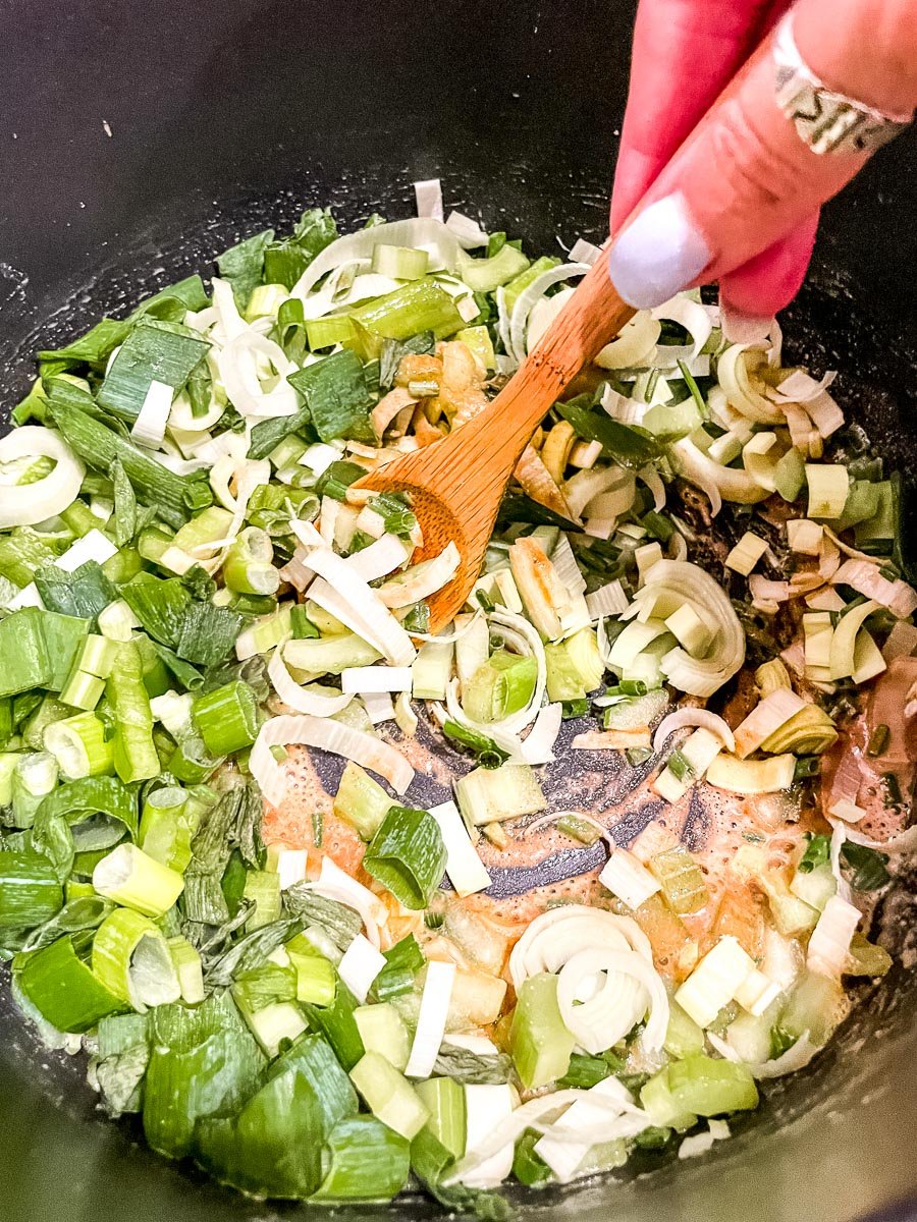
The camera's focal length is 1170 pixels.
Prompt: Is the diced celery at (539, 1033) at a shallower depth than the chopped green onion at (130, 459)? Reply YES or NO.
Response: YES

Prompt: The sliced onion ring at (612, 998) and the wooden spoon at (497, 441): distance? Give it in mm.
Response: Just about 145 mm.

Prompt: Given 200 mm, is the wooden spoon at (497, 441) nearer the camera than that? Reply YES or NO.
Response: NO

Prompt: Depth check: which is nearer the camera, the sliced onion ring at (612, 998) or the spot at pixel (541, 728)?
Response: The sliced onion ring at (612, 998) is in front.

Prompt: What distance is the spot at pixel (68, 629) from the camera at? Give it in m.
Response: I'd say 0.303 m.

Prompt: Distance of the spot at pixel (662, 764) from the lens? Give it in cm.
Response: About 33.6 cm from the camera.

